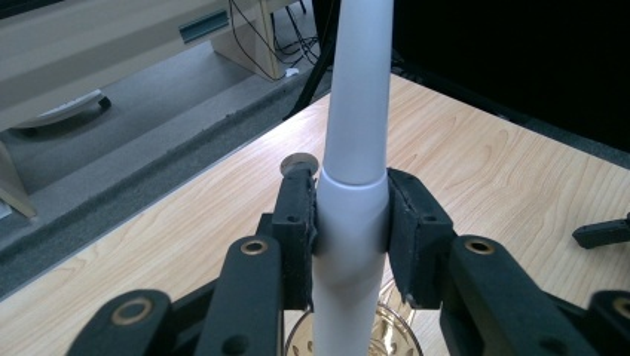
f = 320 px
Depth reading at the point at <569, 244>? Measure in m. Roughly 0.310 m.
Work out how far the point at <115, 156> is from the camera's viewpoint. Measure in m. Roughly 1.346 m.
Next, the distance between the point at <569, 244> and the point at <128, 212>. Measure in m. Somewhere around 1.251 m.
Which of these two is further from the camera: the point at <128, 212>, the point at <563, 236>? The point at <128, 212> is deeper.
